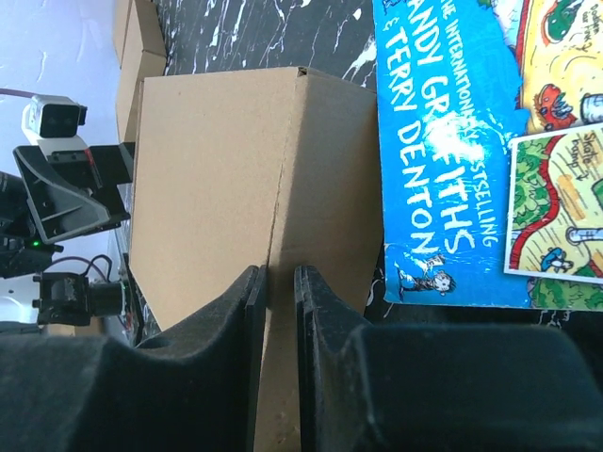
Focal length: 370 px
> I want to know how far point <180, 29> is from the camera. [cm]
44.8
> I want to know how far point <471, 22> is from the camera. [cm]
11.7
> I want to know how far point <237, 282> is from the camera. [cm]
12.1
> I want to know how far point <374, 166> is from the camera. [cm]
15.7
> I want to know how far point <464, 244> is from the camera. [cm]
11.3
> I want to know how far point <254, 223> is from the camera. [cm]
15.4
